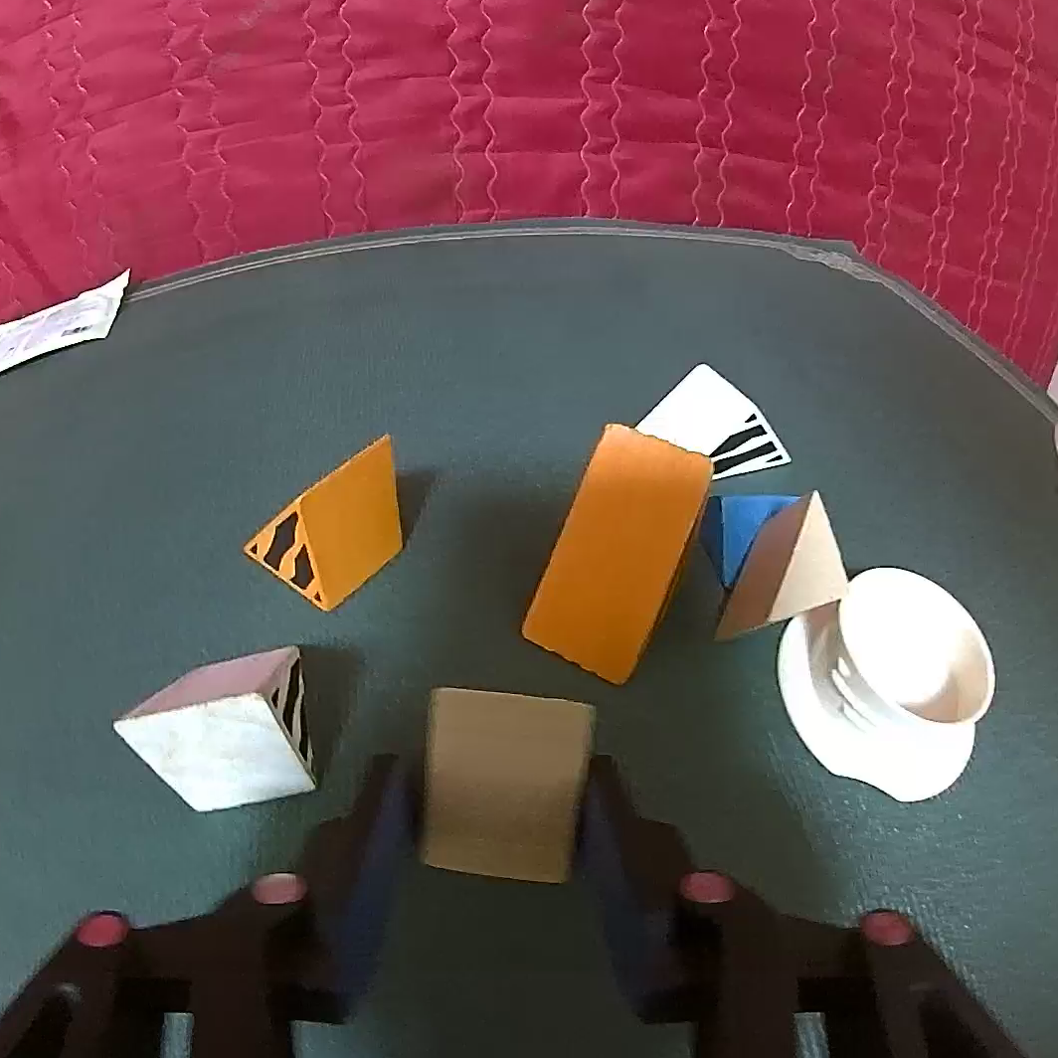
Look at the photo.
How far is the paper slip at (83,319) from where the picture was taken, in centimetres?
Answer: 31.4 centimetres
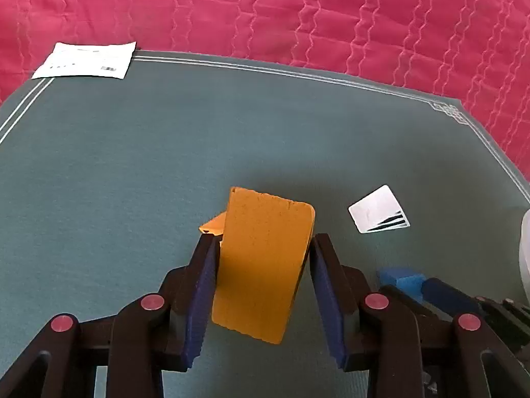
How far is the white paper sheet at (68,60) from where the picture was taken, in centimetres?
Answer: 38.7 centimetres
